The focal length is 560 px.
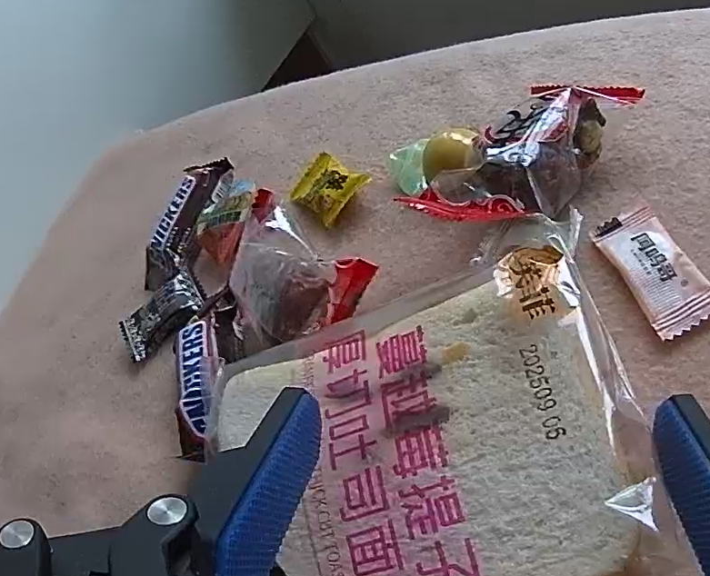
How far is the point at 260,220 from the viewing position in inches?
8.46

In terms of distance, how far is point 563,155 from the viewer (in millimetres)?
170

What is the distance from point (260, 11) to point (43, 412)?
24.21 inches

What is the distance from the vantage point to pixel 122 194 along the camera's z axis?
16.06 inches

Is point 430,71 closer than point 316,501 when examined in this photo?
No

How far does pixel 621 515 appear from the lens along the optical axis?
0.09 meters

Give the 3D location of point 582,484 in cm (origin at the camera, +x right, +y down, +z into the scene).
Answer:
(4.1, 3.8, 9.4)

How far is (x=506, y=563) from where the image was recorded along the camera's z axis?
0.10 m

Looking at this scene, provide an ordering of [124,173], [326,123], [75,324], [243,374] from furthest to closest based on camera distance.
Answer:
[124,173]
[75,324]
[326,123]
[243,374]

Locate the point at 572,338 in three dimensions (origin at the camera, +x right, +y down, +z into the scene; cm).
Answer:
(4.5, 1.1, 11.0)

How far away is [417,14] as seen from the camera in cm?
73.0

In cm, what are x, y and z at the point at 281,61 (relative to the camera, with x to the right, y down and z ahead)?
(-11.6, -31.8, 75.4)

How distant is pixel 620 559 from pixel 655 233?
0.11 m

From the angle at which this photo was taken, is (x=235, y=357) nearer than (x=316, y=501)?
No

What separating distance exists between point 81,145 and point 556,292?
54.1 cm

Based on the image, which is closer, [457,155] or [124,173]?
[457,155]

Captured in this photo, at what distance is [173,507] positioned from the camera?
8.0 cm

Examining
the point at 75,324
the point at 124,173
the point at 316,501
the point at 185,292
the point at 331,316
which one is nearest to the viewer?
the point at 316,501

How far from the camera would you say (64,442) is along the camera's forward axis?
26.5 centimetres

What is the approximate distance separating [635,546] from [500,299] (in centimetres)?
6.1

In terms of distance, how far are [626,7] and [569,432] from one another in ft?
2.28

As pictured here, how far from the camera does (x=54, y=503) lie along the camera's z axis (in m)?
0.24

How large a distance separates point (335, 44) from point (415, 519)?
2.784ft
